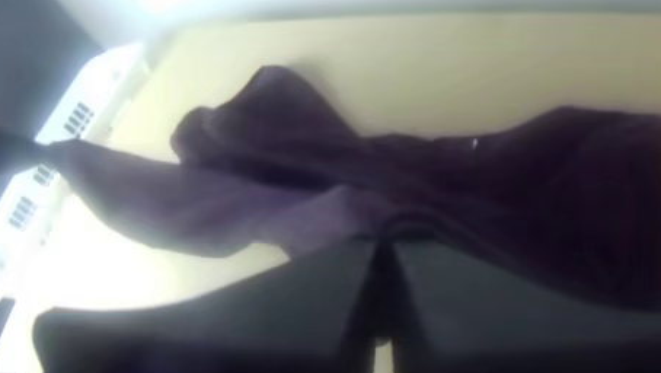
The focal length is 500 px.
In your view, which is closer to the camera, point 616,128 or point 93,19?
point 616,128

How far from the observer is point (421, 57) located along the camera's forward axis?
0.523 m

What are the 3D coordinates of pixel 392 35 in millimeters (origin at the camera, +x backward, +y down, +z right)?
(-566, -177, 72)

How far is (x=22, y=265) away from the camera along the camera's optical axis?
737 millimetres

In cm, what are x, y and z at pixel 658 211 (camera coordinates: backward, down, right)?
(-29.9, 2.6, 22.9)

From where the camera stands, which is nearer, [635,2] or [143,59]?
[635,2]

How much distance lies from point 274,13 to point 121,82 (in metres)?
0.322

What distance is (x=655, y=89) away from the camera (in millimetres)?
360

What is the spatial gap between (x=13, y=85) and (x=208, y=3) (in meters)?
0.927

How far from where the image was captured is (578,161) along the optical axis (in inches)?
13.31

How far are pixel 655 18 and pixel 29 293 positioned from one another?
3.042 ft

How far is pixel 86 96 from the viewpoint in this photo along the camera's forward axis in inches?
44.59

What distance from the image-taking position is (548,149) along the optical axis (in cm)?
36.1

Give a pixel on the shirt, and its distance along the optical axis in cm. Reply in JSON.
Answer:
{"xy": [564, 201], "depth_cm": 33.6}

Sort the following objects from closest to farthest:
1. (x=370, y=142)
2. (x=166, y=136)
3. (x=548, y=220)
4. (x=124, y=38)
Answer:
(x=548, y=220) < (x=370, y=142) < (x=166, y=136) < (x=124, y=38)

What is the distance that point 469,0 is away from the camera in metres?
0.657

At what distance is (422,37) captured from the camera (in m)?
0.539

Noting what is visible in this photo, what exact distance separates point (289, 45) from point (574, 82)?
39.0 cm
